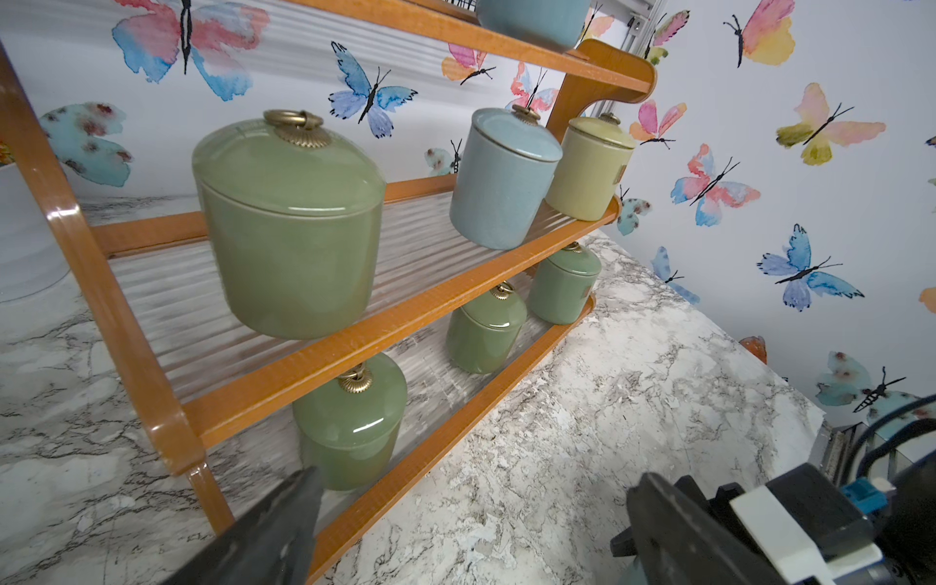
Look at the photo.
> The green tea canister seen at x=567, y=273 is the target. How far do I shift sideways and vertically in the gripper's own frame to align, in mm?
116mm to the right / 68mm down
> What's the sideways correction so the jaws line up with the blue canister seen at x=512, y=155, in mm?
29mm to the right
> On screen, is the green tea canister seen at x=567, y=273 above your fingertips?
yes
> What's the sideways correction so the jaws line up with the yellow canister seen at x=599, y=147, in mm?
134mm to the right
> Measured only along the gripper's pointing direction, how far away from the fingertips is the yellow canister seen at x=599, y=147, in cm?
31.1cm
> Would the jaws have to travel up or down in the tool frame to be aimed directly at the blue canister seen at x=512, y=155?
up
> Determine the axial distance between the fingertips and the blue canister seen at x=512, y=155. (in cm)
19.8cm
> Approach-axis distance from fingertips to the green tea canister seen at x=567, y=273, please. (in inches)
12.2in
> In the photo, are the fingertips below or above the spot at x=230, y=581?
above
